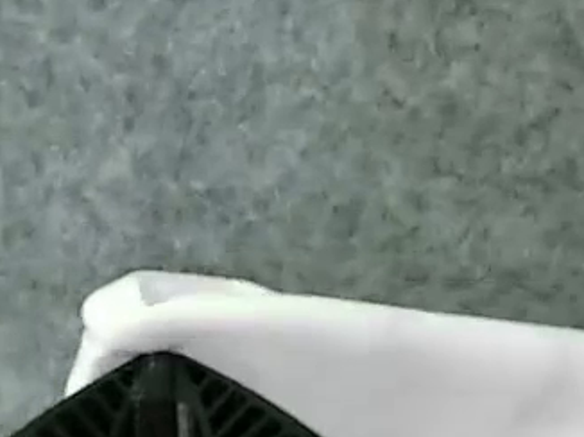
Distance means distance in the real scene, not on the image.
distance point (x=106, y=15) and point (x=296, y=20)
2.7 cm
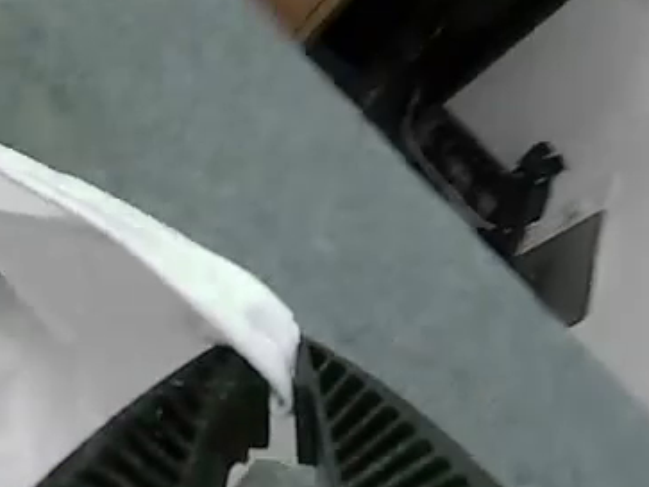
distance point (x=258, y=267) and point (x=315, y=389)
27.9 cm
